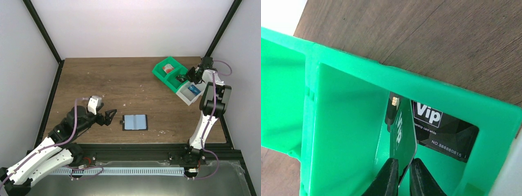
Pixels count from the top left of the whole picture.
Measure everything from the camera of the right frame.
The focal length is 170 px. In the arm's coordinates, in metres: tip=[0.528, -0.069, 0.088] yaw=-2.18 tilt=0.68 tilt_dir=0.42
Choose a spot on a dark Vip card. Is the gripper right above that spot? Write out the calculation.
Dark Vip card: pixel (444, 130)
Where the gripper would land: (446, 140)
Offset right in the picture ≈ -0.002 m
Offset up in the picture ≈ 0.008 m
Picture right, in the arm's axes = (cos(yaw), sin(yaw)) = (cos(-2.18), sin(-2.18)) = (-0.572, -0.820)
Picture up, in the arm's axes = (-sin(yaw), cos(yaw)) = (0.820, -0.572)
Move = offset right × picture right + offset up × picture up = -0.002 × (-0.572, -0.820) + 0.008 × (0.820, -0.572) = (0.008, -0.003) m
New position = tip + move = (0.528, -0.069) + (0.008, -0.003) = (0.536, -0.072) m
Distance to move = √(0.008² + (-0.003)²) = 0.009 m
Lined up (within 0.02 m)? 0.009 < 0.02, so yes
